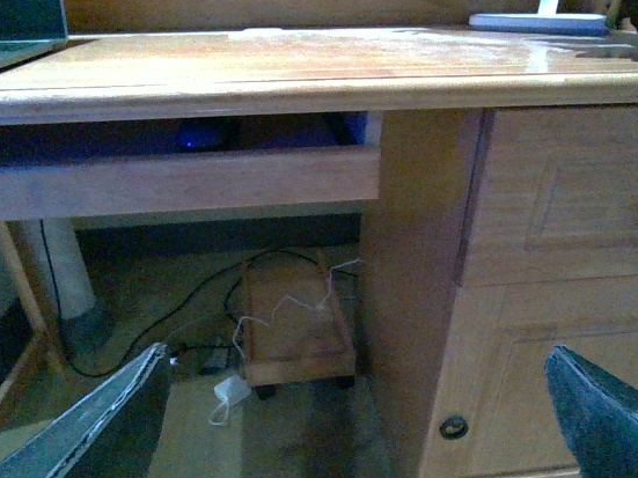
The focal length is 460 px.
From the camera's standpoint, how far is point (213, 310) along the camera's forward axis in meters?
1.199

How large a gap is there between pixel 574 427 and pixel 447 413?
0.589 meters

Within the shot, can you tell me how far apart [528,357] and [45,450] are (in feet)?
2.034

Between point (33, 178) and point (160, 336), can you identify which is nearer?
point (33, 178)

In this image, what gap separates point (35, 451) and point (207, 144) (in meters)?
0.356

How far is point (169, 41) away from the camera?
2.165 ft

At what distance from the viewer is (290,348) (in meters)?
0.965

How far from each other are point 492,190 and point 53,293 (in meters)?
0.944

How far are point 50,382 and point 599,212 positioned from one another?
1.079m

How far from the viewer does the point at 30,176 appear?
1.205ft

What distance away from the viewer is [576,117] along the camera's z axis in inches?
17.10

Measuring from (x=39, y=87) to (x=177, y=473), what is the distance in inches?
28.92

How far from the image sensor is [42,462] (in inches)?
2.54

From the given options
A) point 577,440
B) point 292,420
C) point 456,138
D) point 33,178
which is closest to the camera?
point 577,440

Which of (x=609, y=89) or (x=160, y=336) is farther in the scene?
(x=160, y=336)

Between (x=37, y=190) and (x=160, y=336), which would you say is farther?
(x=160, y=336)

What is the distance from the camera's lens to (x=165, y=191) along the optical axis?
38.9cm

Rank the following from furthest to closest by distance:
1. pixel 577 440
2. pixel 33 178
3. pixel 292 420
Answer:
pixel 292 420
pixel 33 178
pixel 577 440

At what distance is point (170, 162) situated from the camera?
38.2 centimetres

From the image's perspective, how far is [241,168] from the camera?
390 mm

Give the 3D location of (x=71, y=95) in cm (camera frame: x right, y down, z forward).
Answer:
(-19.4, -11.2, 36.2)

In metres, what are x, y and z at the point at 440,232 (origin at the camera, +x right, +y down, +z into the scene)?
(0.147, -0.008, 0.558)

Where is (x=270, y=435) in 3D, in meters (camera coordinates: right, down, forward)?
(-0.097, 0.394, 0.903)
